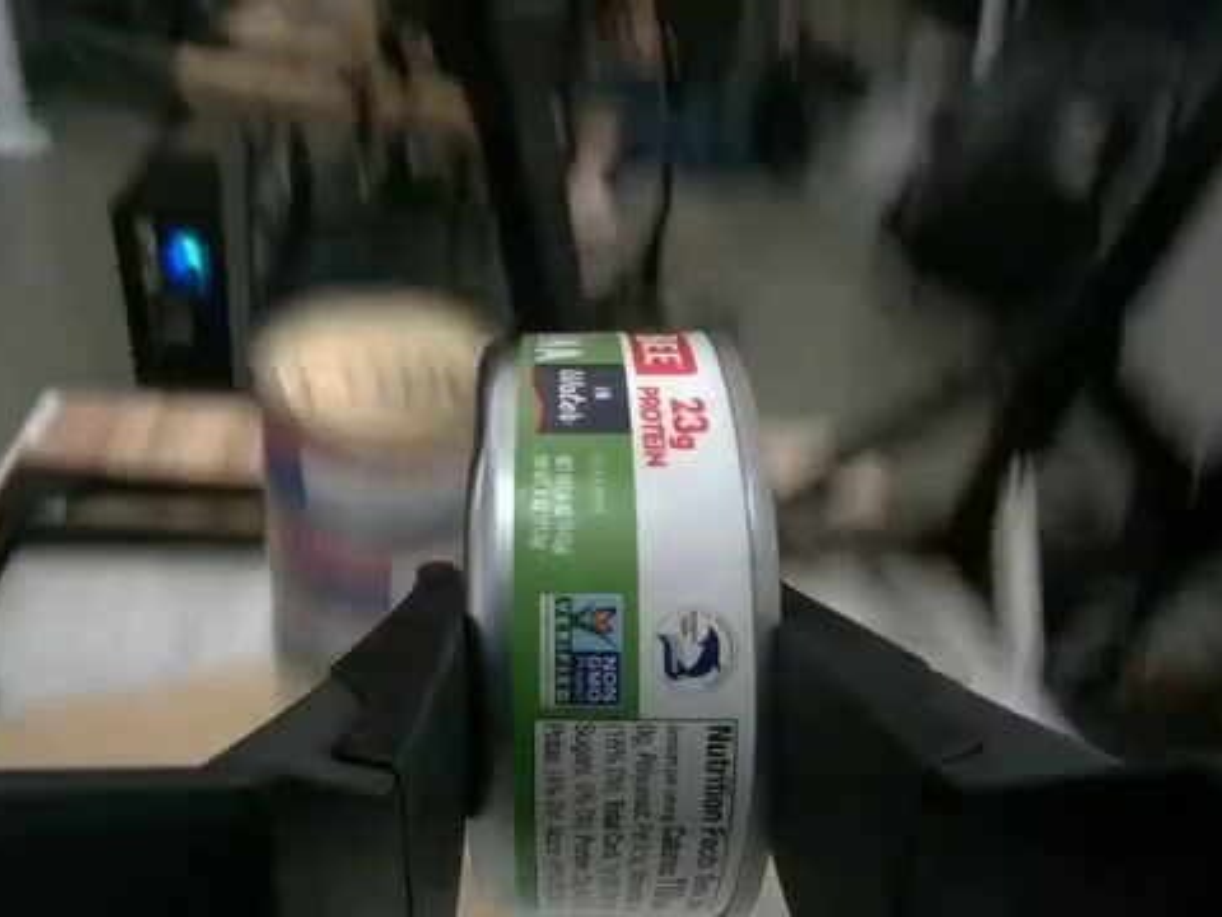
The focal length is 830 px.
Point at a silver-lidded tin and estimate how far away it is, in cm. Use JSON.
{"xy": [625, 564], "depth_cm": 8.5}
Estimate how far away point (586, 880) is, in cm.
8.8
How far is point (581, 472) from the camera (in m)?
0.089
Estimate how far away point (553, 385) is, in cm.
9.7
